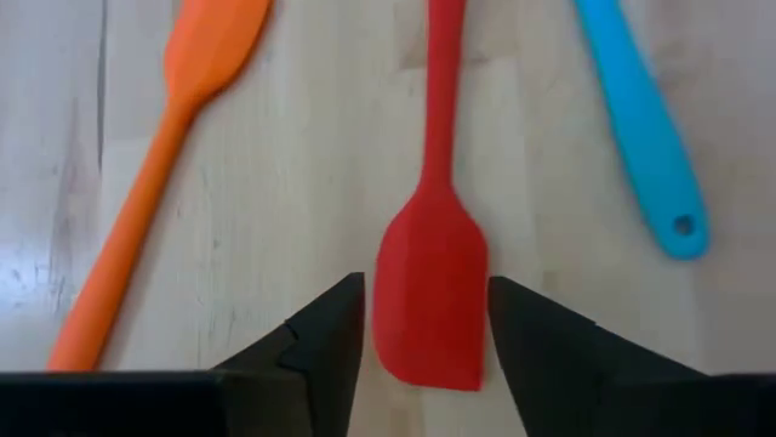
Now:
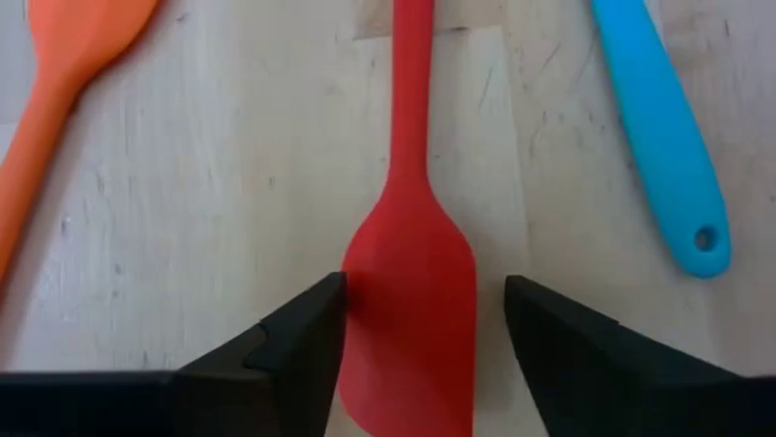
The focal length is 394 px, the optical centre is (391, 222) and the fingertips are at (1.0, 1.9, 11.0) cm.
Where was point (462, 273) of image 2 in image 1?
[477, 253]
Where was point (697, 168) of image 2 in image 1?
[677, 168]
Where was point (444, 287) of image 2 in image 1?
[460, 270]
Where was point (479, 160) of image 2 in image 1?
[495, 166]
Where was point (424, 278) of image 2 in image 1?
[444, 263]
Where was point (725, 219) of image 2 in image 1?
[703, 210]
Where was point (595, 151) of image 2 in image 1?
[593, 157]
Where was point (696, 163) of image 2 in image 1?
[674, 166]
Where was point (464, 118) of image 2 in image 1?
[484, 131]
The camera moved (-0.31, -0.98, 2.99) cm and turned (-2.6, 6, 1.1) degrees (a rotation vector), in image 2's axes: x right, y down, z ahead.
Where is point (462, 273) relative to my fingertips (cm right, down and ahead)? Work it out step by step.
Same point in image 1: (477, 253)
Lens distortion: small
With the camera's turn undone = (477, 253) rotated by (2.6, -6, -1.1) degrees = (435, 233)
Parallax in y = 233 - 273 = -40 px
Pixels from centre = 233 - 222 = 11 px
Depth = (focal length * move down - pixels from centre * move ahead) / parallax = (394 * (-0.98) - 11 * 2.99) / (-40) = (-386.12 - 32.89) / (-40) = -419.01 / (-40) = 10.5 cm
Right of the camera = (x - centre x) * depth / focal length = (462 - 391) * 10.5 / 394 = 1.9 cm
Down from the camera = (y - centre y) * depth / focal length = (273 - 222) * 10.5 / 394 = 1.4 cm
Offset = (right, down, depth) - fingertips = (1.9, 1.4, 10.5) - (1.0, 1.9, 11.0) = (0.9, -0.5, -0.5) cm
Between the fingers? yes
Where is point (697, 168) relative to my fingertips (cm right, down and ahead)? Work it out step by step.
Same point in image 1: (677, 168)
Lens distortion: small
With the camera's turn undone = (677, 168) rotated by (2.6, -6, -1.1) degrees = (619, 149)
Parallax in x = 619 - 697 = -78 px
Pixels from centre = 619 - 391 = 228 px
Depth = (focal length * move right - pixels from centre * move ahead) / parallax = (394 * (-0.31) - 228 * 2.99) / (-78) = (-122.14 - 681.72) / (-78) = -803.86 / (-78) = 10.3 cm
Right of the camera = (x - centre x) * depth / focal length = (697 - 391) * 10.3 / 394 = 8.0 cm
Down from the camera = (y - centre y) * depth / focal length = (168 - 222) * 10.3 / 394 = -1.4 cm
Offset = (right, down, depth) - fingertips = (8.0, -1.4, 10.3) - (1.0, 1.9, 11.0) = (7.0, -3.3, -0.7) cm
Between the fingers? no
